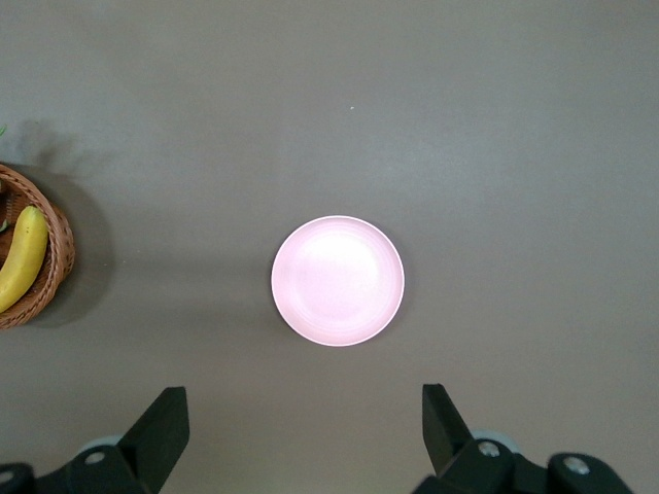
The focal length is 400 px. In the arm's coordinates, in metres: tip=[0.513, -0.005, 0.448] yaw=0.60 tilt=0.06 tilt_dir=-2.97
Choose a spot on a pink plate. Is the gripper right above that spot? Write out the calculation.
Pink plate: pixel (337, 268)
Spot straight below the gripper: (338, 261)
Gap right in the image ≈ -0.002 m
Gap up in the image ≈ -0.010 m
Image right, in the arm's axes = (cos(yaw), sin(yaw)) = (cos(0.60), sin(0.60)) = (0.825, 0.565)
Image up, in the arm's axes = (-sin(yaw), cos(yaw)) = (-0.565, 0.825)
Move = gap right * image right + gap up * image up = -0.002 * (0.825, 0.565) + (-0.010) * (-0.565, 0.825) = (0.004, -0.009) m
New position = tip + move = (0.513, -0.005) + (0.004, -0.009) = (0.517, -0.014) m
Distance to move = sqrt(0.004^2 + (-0.009)^2) = 0.010 m
Lined up (within 0.02 m)? 0.010 < 0.02, so yes
